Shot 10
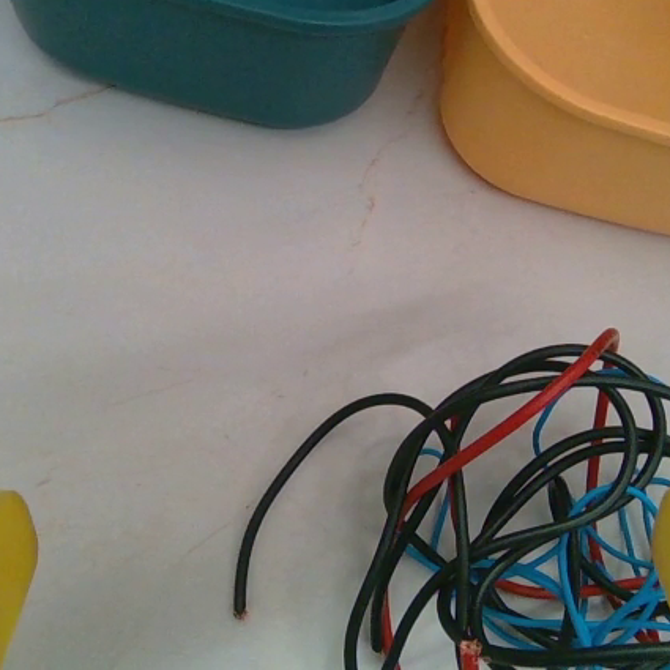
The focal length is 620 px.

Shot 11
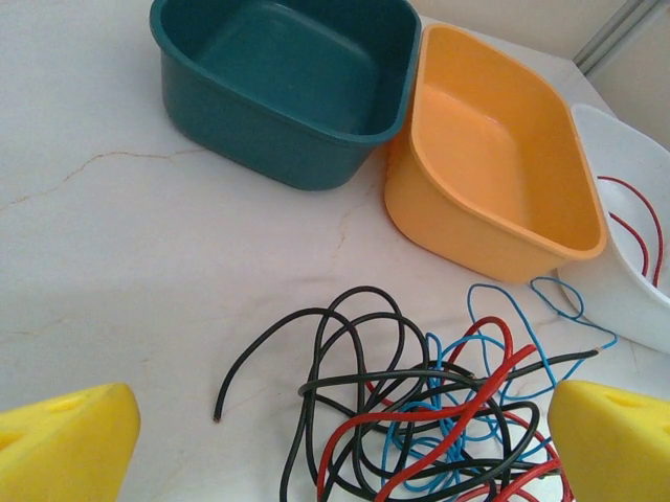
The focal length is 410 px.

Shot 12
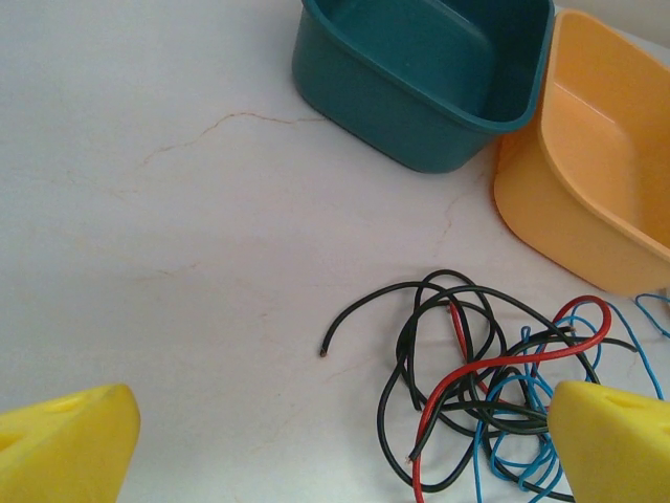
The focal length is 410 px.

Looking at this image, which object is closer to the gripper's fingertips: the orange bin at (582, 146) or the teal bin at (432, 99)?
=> the teal bin
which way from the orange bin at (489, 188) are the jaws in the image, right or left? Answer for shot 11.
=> left
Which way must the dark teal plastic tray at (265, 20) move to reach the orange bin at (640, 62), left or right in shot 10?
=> right
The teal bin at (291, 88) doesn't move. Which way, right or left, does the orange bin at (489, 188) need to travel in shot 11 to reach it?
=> left
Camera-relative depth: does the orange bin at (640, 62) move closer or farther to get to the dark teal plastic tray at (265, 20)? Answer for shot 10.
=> closer
